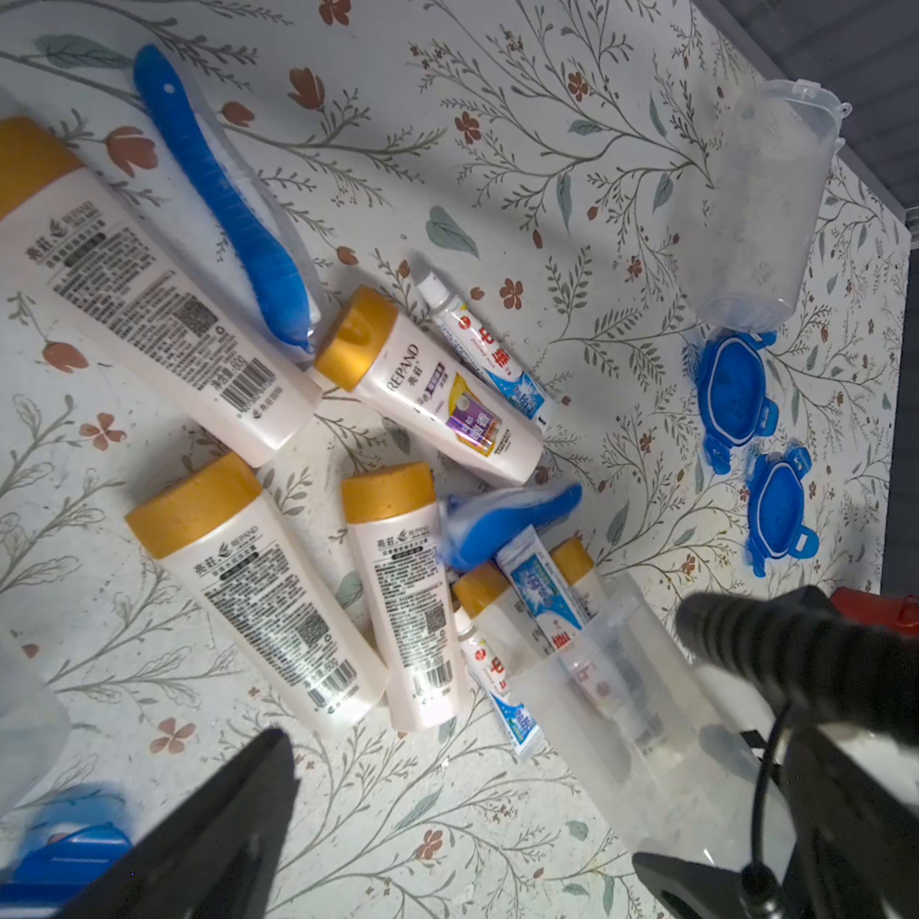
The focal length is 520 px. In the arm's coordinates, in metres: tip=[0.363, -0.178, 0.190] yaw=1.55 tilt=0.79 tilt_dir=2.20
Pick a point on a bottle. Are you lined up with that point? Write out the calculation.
Bottle: pixel (209, 528)
Spot straight below the gripper: (306, 585)
Gap right in the picture ≈ -0.034 m
Gap up in the picture ≈ 0.025 m
Picture right, in the arm's axes = (cos(yaw), sin(yaw)) = (cos(1.55), sin(1.55)) = (0.021, 1.000)
Picture up, in the arm's axes = (-sin(yaw), cos(yaw)) = (-1.000, 0.021)
Move = gap right × picture right + gap up × picture up = -0.034 × (0.021, 1.000) + 0.025 × (-1.000, 0.021) = (-0.026, -0.033) m
Goal = tip + move = (0.363, -0.178) + (-0.026, -0.033) = (0.337, -0.211) m
Distance to move = √((-0.026)² + (-0.033)²) = 0.042 m
Lined up (within 0.02 m)? 0.042 ≥ 0.02, so no
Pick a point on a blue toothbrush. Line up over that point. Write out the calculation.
Blue toothbrush: pixel (286, 304)
Spot straight below the gripper: (306, 585)
Gap right in the picture ≈ -0.004 m
Gap up in the picture ≈ 0.108 m
Picture right, in the arm's axes = (cos(yaw), sin(yaw)) = (cos(1.55), sin(1.55)) = (0.021, 1.000)
Picture up, in the arm's axes = (-sin(yaw), cos(yaw)) = (-1.000, 0.021)
Move = gap right × picture right + gap up × picture up = -0.004 × (0.021, 1.000) + 0.108 × (-1.000, 0.021) = (-0.108, -0.002) m
Goal = tip + move = (0.363, -0.178) + (-0.108, -0.002) = (0.255, -0.180) m
Distance to move = √((-0.108)² + (-0.002)²) = 0.108 m
Lined up to begin with (within 0.02 m)? 0.108 ≥ 0.02, so no
